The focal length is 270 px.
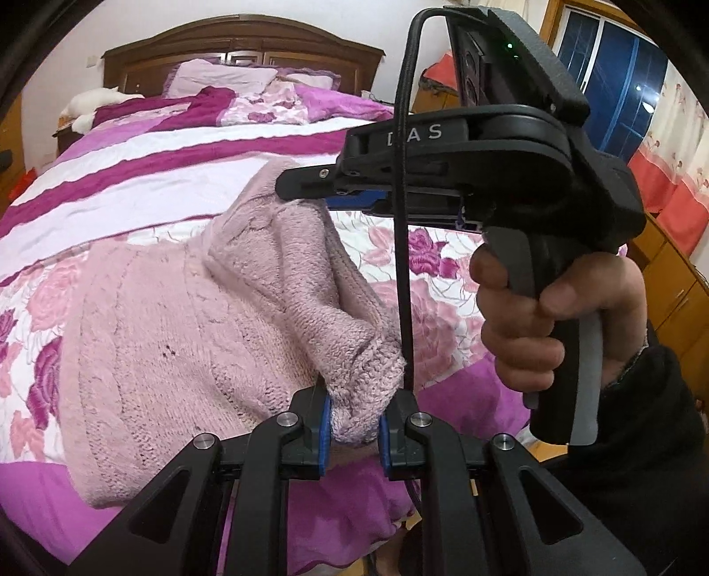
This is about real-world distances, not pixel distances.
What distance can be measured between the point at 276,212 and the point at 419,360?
0.164m

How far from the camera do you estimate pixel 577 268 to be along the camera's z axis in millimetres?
84

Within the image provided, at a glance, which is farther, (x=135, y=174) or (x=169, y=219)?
(x=135, y=174)

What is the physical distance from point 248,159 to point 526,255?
1.547 feet

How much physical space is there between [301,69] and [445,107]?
116.3 centimetres

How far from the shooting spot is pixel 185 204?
11.72 inches

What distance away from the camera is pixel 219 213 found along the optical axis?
295 millimetres

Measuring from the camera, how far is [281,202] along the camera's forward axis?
143 mm

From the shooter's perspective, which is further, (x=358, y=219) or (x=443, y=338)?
(x=358, y=219)

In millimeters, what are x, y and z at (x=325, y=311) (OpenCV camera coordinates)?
(-12, 6, 108)

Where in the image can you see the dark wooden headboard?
[239, 49]

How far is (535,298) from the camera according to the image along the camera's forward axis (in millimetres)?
98

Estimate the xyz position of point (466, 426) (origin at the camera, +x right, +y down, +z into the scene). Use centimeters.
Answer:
(9.1, 10.4, 18.9)

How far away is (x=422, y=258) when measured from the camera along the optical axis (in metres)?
0.320

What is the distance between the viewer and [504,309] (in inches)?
4.28

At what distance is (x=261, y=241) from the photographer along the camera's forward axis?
140 millimetres

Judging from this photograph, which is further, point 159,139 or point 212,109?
point 212,109
